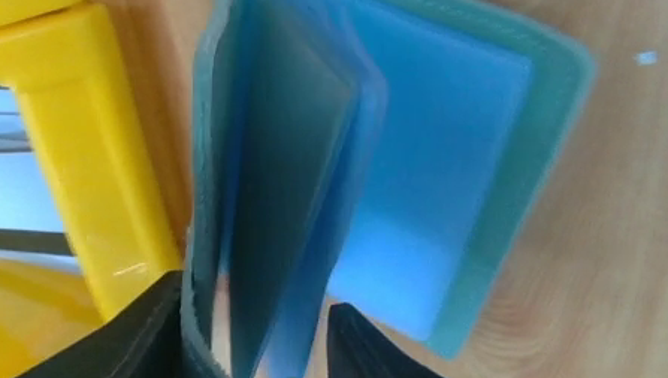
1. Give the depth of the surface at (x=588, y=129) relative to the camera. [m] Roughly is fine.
0.15 m
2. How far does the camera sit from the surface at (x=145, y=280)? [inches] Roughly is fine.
7 in
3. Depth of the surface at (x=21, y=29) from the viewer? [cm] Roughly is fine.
14 cm
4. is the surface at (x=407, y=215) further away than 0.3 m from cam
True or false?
False
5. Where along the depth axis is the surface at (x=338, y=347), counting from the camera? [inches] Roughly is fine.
5 in
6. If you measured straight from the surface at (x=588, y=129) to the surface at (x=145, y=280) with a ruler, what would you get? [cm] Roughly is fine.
13 cm
